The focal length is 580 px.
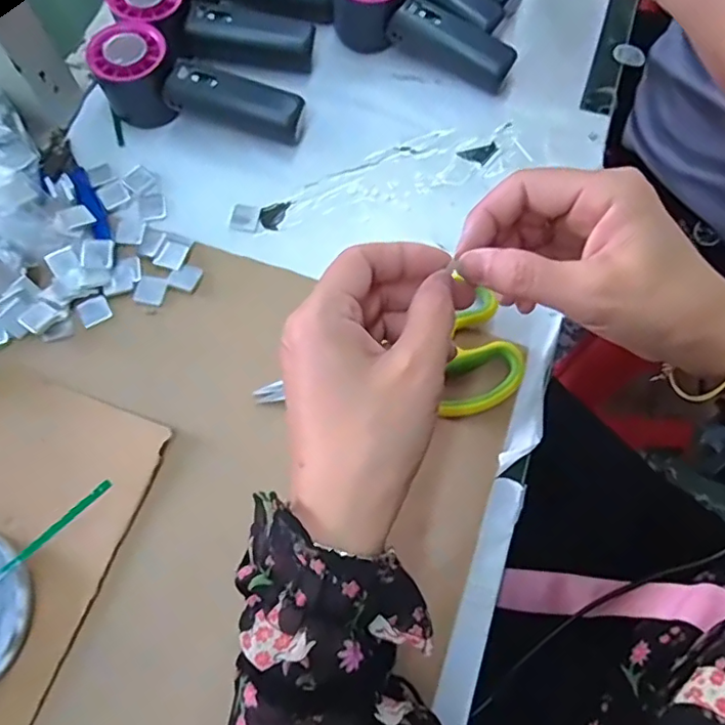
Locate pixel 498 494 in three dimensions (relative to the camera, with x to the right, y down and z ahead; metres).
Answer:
(0.085, 0.082, 0.359)

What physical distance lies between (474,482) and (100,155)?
1.229 ft

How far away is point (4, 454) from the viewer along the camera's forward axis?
365 millimetres

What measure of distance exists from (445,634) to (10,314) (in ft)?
1.13

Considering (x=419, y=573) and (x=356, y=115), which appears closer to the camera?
(x=419, y=573)

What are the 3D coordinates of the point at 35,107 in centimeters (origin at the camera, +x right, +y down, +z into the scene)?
(-25.2, -19.7, 44.2)

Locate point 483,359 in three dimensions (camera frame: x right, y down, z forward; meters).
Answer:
(0.079, -0.002, 0.375)

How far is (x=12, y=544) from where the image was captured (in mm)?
342

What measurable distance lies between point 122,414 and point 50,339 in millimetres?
78

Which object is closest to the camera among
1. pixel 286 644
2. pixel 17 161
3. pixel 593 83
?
pixel 286 644

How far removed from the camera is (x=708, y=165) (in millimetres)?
543

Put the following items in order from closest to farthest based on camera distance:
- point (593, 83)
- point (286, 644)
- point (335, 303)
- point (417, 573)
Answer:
point (286, 644) < point (335, 303) < point (417, 573) < point (593, 83)

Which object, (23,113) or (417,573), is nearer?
(417,573)

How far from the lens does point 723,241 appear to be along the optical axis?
56.9 centimetres

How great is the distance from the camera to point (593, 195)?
263 mm

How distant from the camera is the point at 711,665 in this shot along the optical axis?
0.23 m

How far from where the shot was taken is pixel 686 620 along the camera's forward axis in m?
0.33

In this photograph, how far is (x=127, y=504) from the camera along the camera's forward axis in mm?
349

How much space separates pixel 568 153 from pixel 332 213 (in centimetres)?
19.4

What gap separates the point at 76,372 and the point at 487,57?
38.9cm

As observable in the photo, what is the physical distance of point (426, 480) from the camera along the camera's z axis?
14.23 inches

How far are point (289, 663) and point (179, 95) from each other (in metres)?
0.39

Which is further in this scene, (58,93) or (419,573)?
(58,93)
